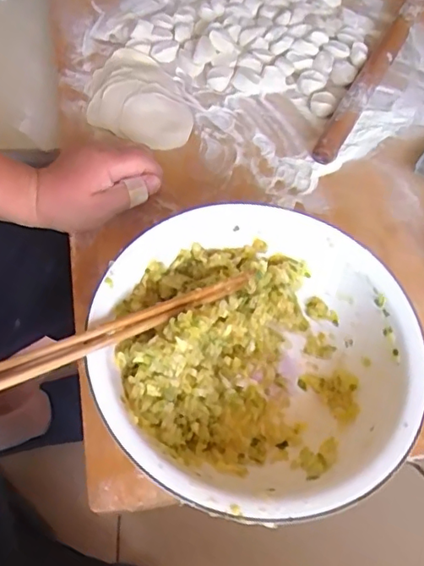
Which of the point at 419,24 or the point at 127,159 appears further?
the point at 419,24

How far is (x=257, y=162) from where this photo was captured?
0.56 metres

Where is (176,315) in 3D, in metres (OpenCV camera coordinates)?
(-0.025, 0.022, 0.387)

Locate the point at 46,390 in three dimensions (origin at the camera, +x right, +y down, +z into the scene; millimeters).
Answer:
(-253, 164, 822)

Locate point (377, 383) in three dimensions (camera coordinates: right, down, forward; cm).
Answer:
(11.6, 7.0, 40.0)

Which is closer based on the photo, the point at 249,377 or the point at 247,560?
the point at 249,377

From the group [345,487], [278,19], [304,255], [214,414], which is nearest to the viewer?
[345,487]

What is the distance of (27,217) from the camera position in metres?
0.48

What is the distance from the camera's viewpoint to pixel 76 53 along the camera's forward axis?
0.63 m

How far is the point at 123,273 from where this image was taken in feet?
1.34

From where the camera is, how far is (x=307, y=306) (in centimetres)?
45.4

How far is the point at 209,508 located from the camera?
32.5 centimetres

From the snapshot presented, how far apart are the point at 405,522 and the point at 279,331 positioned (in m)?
0.58

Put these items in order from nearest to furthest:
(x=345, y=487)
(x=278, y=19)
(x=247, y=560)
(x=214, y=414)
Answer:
(x=345, y=487)
(x=214, y=414)
(x=278, y=19)
(x=247, y=560)

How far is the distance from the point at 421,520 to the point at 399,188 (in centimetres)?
56.0

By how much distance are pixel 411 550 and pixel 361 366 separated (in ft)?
1.93

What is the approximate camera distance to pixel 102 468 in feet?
1.29

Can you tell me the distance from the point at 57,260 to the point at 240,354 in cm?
23.0

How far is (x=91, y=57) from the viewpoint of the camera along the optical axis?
63.6 centimetres

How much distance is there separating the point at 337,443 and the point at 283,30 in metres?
0.48

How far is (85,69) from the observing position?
24.36 inches

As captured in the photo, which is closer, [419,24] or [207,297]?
[207,297]

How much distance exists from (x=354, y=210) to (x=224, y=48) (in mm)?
256
